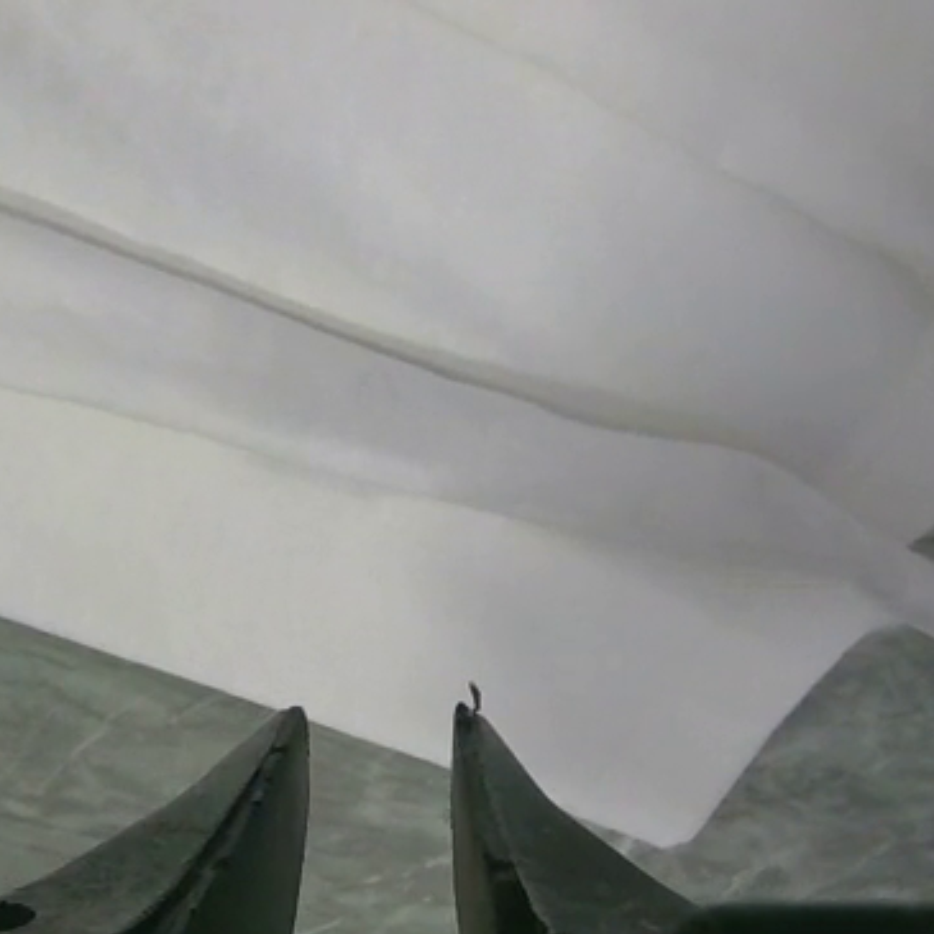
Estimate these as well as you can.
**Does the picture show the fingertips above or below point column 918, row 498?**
below

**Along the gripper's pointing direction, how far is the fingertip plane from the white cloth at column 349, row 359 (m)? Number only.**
0.065

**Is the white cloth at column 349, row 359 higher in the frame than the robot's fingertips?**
yes

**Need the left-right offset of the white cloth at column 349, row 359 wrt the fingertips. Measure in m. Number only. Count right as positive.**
-0.006

